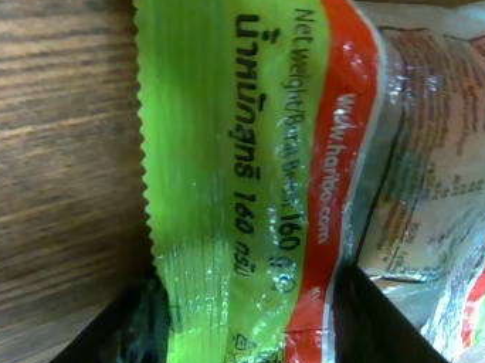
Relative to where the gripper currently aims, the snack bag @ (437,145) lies 3.8 centimeters to the right and 2.8 centimeters up.
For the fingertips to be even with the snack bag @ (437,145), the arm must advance 1.1 centimeters.
